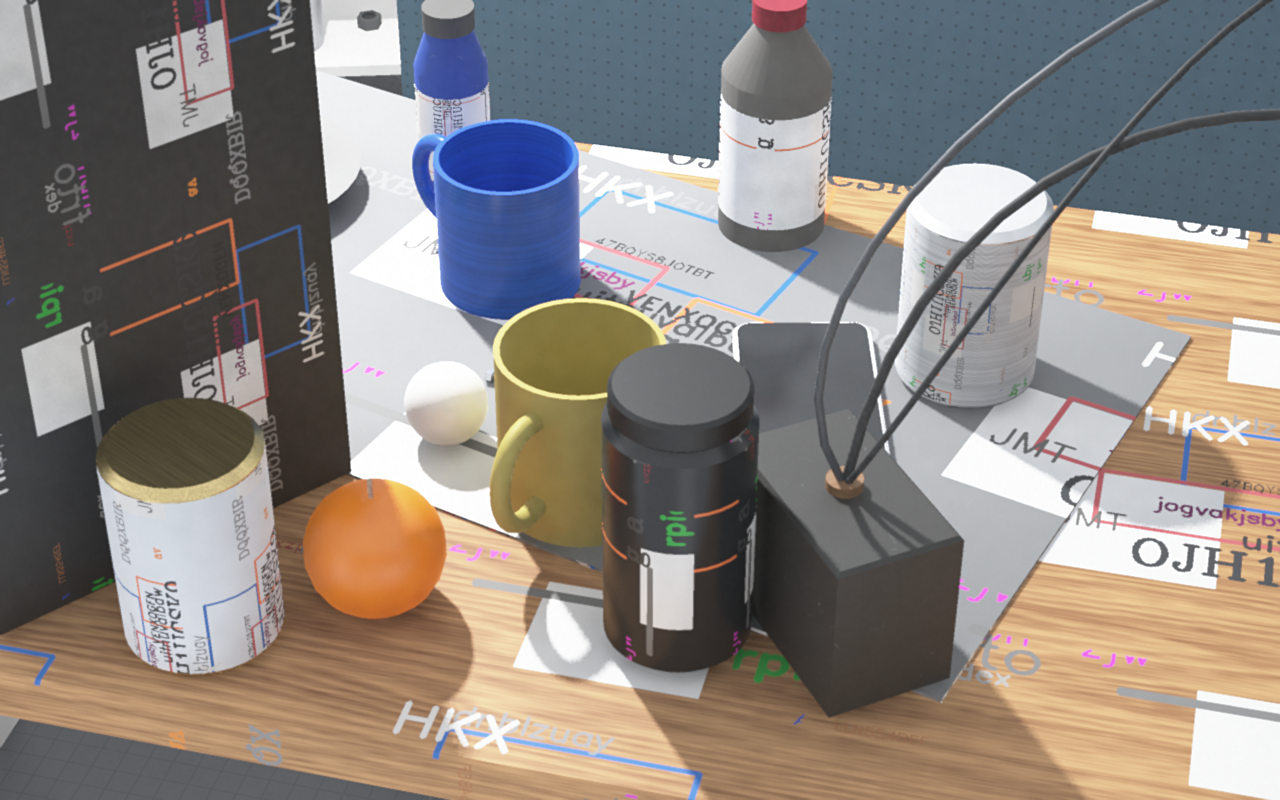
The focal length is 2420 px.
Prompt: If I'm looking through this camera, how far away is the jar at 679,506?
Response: 104.4 centimeters

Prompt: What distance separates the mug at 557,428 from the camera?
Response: 114.0 centimeters

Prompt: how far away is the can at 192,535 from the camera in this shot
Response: 105.8 centimeters

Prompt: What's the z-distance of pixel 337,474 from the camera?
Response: 122.2 centimeters

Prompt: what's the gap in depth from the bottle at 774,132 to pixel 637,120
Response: 47.7 centimeters

